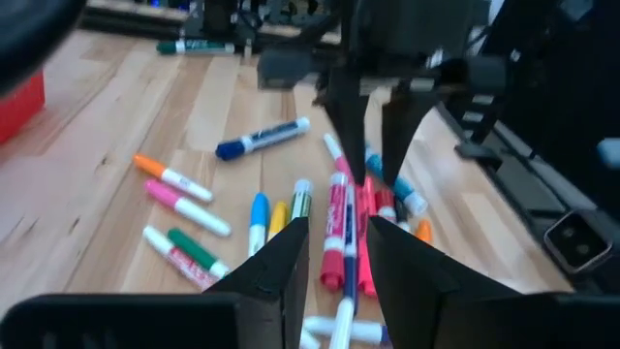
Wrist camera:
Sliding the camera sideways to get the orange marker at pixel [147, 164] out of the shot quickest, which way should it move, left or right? right
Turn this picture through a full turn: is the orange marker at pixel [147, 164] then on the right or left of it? left
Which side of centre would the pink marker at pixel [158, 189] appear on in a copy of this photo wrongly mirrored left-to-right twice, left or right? left
